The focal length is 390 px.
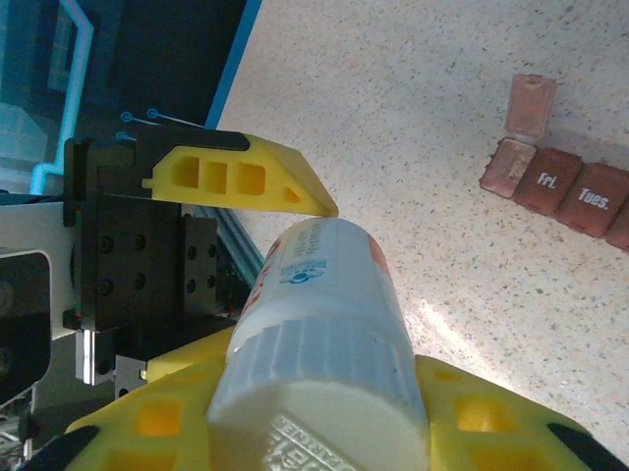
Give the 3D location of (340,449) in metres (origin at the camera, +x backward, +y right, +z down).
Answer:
(-0.066, 0.004, 0.036)

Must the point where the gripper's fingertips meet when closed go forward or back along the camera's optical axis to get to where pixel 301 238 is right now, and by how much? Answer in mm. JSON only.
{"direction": "forward", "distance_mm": 22}

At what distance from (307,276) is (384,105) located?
0.33 meters

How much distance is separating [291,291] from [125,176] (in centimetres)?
8.7

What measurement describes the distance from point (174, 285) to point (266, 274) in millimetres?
91

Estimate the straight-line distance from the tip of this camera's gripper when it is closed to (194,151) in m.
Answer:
0.09

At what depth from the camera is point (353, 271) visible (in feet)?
0.31

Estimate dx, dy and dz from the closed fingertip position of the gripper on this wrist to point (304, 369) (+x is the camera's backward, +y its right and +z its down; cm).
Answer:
(3.0, -0.3, -1.3)

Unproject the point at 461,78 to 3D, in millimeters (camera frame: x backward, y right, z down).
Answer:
(-316, 120, -133)

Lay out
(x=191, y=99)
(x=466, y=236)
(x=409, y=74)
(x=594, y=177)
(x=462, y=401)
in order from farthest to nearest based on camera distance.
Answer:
(x=191, y=99) > (x=409, y=74) > (x=466, y=236) > (x=594, y=177) > (x=462, y=401)

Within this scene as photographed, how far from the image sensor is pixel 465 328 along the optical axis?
0.29 meters

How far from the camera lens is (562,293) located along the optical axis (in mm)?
247

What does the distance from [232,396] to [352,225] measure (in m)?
0.07

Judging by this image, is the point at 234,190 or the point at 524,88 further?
the point at 524,88

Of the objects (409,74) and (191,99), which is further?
(191,99)

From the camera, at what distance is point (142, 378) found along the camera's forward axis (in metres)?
0.14

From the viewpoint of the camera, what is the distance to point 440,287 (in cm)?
31.4

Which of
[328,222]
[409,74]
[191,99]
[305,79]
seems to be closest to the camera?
[328,222]

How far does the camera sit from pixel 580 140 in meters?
0.25

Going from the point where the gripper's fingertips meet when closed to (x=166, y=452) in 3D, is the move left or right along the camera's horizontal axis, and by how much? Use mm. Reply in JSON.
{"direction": "left", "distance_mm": 24}

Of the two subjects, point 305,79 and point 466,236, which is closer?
point 466,236

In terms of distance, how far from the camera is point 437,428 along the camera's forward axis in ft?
0.23

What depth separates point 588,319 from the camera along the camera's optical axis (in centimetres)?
23.5

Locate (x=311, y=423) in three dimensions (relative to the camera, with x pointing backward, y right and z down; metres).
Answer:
(-0.064, -0.001, 0.031)

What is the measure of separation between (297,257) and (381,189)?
11.11 inches

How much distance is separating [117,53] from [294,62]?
11.87 inches

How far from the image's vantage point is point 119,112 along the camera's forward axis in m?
0.65
